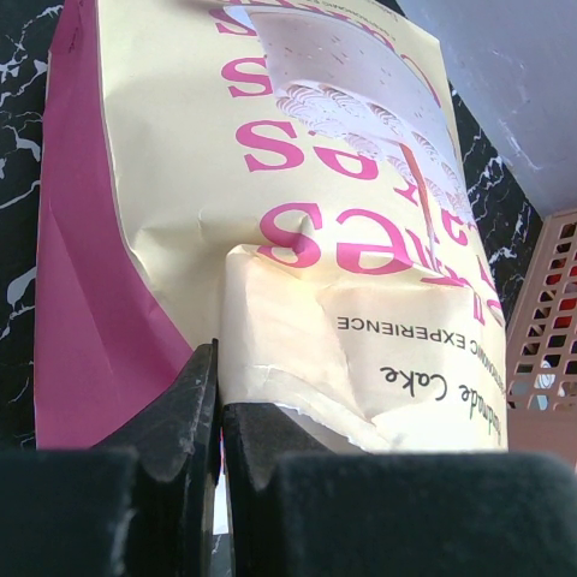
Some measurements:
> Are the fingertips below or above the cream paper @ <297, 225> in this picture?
Below
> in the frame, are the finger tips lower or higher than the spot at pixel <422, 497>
Higher
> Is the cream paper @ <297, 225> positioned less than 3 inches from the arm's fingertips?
Yes
